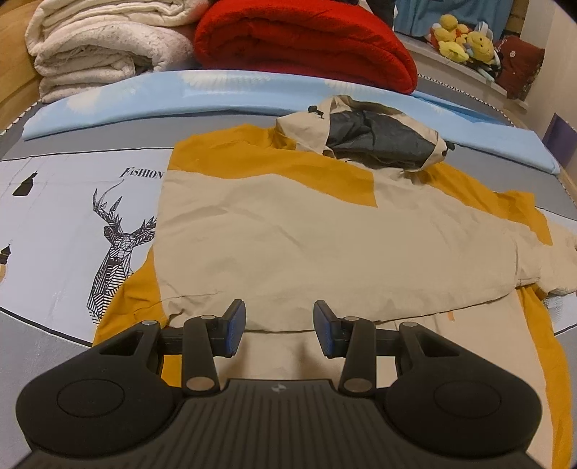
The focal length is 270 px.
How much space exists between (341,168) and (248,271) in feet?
0.616

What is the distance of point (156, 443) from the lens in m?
0.037

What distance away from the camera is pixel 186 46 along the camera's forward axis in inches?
19.51

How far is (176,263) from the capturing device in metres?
0.240

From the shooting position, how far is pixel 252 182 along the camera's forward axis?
30.3 cm

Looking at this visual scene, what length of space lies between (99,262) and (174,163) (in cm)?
15.9

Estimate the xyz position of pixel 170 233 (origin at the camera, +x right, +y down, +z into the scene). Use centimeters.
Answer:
(-11.6, -0.8, 26.3)

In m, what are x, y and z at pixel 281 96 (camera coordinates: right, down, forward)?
(0.000, -0.306, 0.506)

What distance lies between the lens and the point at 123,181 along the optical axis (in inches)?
13.52

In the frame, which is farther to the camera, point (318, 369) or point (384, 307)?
point (384, 307)

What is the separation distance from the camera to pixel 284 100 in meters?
0.502

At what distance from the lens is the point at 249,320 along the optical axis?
8.67 inches

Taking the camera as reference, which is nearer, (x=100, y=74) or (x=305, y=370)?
(x=305, y=370)

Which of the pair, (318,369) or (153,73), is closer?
(318,369)

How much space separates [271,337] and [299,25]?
59.5 cm

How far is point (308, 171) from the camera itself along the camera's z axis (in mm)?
328

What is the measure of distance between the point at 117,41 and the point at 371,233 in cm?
69.6
